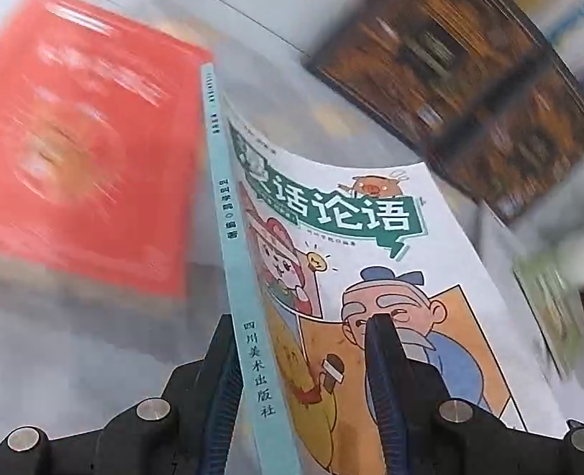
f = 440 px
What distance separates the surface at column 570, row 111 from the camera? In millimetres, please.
Close to 503 millimetres.
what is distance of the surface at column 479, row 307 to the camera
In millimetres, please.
199 millimetres or so.
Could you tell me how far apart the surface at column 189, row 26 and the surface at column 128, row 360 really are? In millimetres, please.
Estimated: 340 millimetres.
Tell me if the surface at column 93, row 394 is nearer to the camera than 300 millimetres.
Yes.
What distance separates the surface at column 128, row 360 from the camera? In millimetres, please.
234 millimetres or so.
